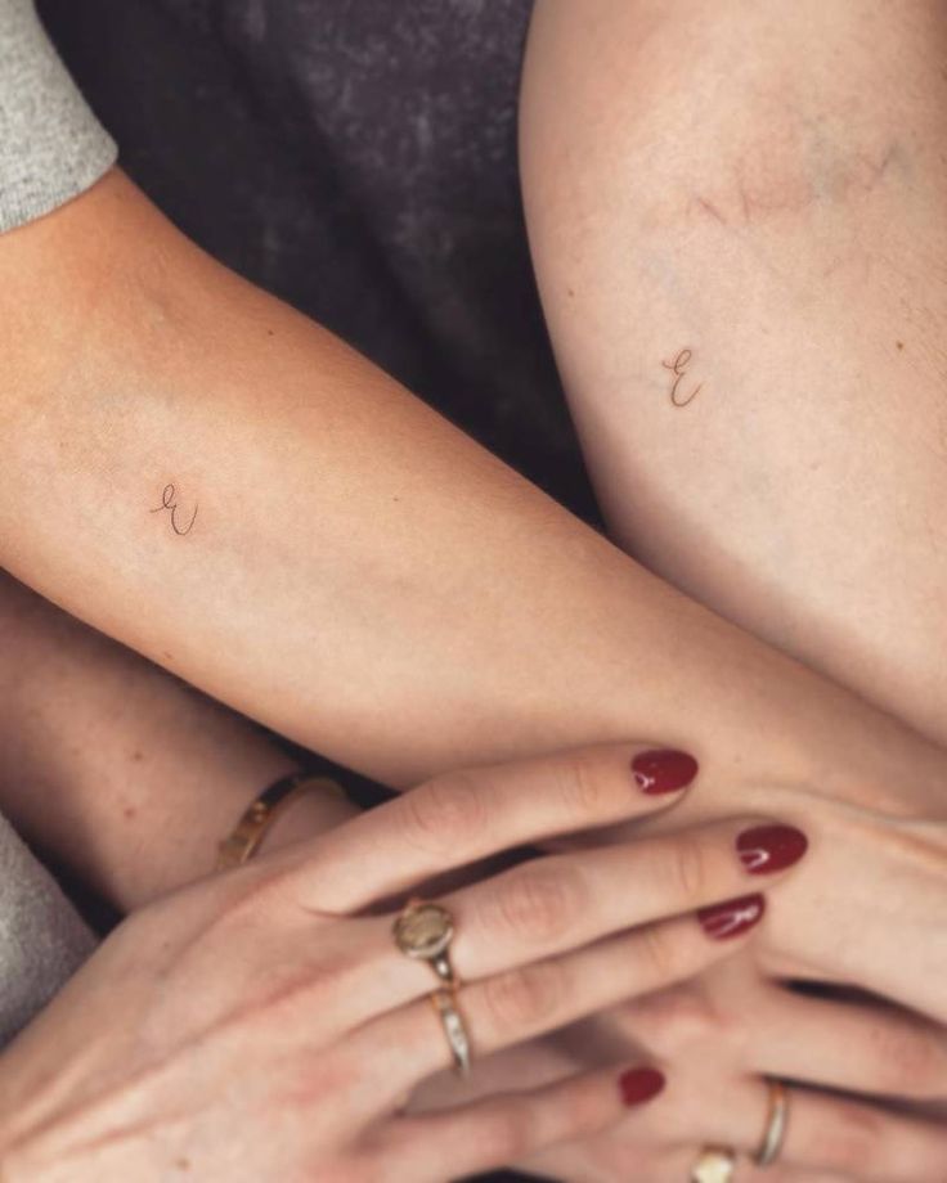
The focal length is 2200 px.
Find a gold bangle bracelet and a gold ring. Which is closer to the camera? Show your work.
Gold bangle bracelet: at (268, 815), depth ≈ 44.2 cm
Gold ring: at (453, 1028), depth ≈ 37.1 cm
Compare the depths: 37.1 < 44.2
Answer: gold ring
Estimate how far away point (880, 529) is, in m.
0.40
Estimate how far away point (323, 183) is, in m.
0.51
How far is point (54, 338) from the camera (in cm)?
38.5
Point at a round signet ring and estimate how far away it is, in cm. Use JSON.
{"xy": [427, 936], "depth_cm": 37.1}
